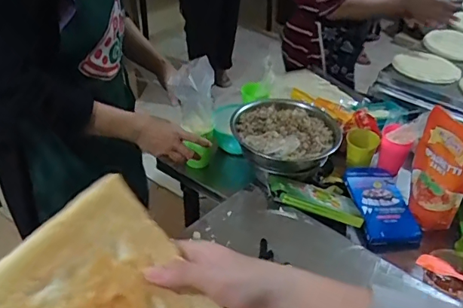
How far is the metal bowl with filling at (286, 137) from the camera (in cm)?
107.2
